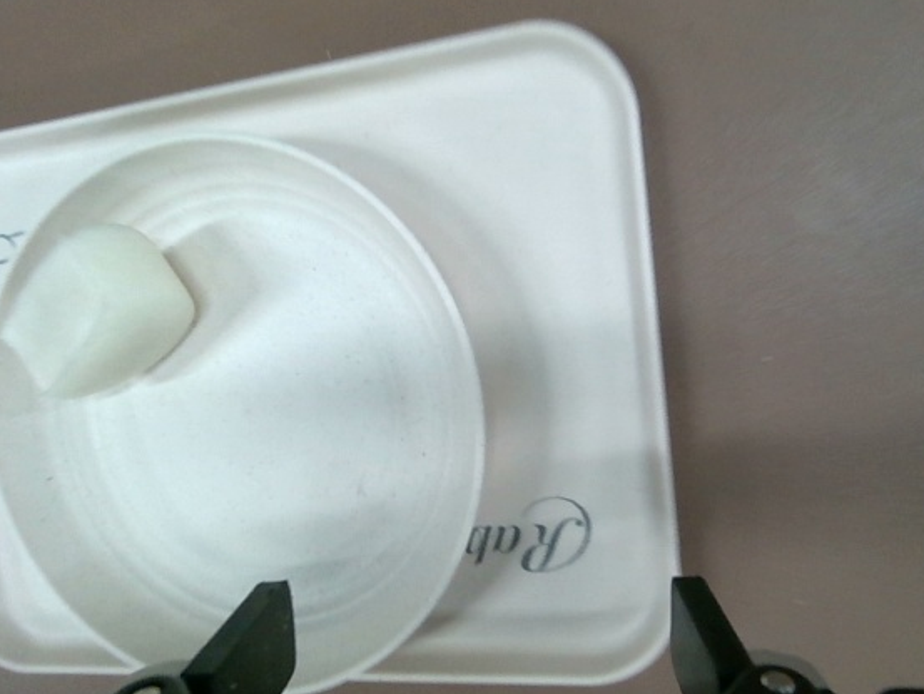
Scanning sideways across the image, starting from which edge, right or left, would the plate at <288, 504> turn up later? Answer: Right
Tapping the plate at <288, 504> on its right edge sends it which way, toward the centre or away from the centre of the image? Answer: Away from the centre
